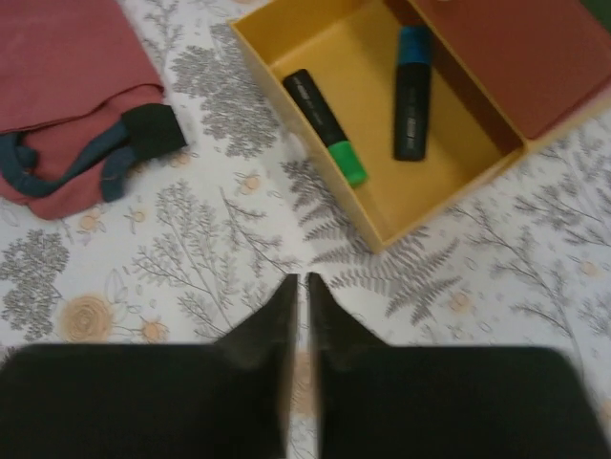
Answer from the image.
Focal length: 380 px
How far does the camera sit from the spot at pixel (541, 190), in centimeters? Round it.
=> ~28 centimeters
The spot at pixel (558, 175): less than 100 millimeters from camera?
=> nope
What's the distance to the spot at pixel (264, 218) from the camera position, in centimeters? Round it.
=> ~29 centimeters
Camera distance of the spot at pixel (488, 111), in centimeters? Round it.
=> ~29 centimeters
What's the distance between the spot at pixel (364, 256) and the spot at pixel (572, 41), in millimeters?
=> ~171 millimeters
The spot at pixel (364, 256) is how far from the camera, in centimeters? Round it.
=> ~28 centimeters
